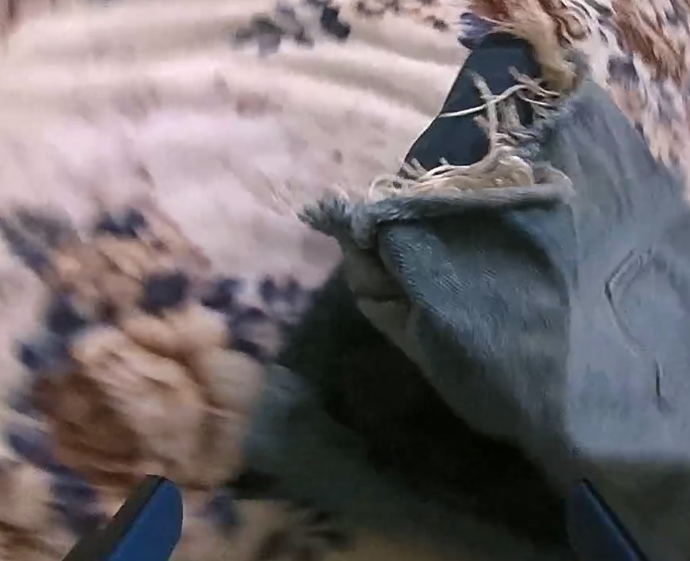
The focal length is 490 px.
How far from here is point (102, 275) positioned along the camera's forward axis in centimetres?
25.1

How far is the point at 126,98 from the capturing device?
0.295m

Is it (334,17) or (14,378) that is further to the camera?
(334,17)

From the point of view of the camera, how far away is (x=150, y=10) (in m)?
0.328

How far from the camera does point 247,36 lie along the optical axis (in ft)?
1.115

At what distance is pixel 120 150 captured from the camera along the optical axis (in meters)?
0.280

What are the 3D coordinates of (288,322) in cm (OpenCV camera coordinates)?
(-3.1, 2.3, 27.0)

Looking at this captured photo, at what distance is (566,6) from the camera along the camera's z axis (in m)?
0.505

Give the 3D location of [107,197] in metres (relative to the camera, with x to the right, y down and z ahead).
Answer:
(-0.141, -0.053, 0.267)

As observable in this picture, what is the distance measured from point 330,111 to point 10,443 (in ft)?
0.950

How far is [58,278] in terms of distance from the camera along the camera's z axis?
24.3 cm

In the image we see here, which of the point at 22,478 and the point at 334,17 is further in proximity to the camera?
the point at 334,17

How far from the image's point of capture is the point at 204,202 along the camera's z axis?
28.4 centimetres

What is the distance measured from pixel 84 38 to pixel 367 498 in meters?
0.372

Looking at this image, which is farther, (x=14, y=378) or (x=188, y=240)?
(x=188, y=240)

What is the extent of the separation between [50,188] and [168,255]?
0.092 m

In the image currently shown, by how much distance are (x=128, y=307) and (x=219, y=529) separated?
12.7 centimetres
